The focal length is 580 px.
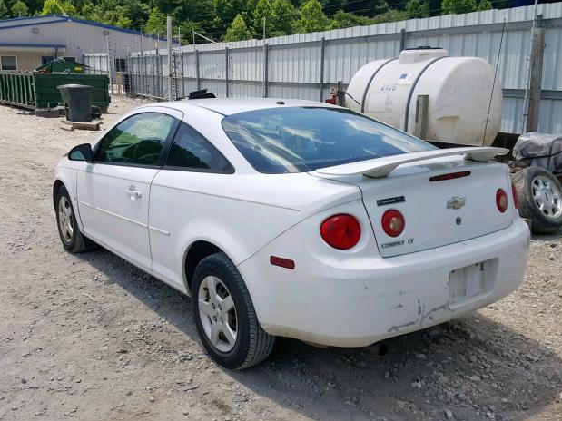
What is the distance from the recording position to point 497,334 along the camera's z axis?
394 cm

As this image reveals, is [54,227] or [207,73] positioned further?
[207,73]

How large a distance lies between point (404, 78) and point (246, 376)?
6.58 m

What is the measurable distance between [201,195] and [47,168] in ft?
27.4

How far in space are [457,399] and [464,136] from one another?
20.4 ft

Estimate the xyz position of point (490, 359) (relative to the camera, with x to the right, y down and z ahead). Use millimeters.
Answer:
(1307, 931, 3588)

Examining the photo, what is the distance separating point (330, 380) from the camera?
11.0 feet

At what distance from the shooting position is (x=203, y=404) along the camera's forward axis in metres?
3.14

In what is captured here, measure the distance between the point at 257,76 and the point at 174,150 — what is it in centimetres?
1643

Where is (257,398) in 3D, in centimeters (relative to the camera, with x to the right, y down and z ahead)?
(-13, 104, 318)

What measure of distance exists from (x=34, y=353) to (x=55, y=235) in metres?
2.84

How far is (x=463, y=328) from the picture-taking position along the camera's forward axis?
13.1ft

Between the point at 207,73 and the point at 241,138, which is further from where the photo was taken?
the point at 207,73

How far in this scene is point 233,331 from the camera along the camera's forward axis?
3.38 meters

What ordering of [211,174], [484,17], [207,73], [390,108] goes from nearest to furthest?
[211,174] < [390,108] < [484,17] < [207,73]

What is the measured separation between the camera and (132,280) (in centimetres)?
500

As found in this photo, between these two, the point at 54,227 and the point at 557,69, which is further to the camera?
the point at 557,69

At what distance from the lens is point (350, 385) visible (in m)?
3.29

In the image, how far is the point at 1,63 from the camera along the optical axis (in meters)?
48.3

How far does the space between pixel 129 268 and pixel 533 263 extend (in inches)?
148

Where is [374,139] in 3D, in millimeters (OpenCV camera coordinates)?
(626, -477, 3852)

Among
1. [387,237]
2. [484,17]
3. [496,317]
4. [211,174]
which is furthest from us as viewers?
[484,17]

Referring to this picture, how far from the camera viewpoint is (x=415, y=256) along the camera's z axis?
2.92m
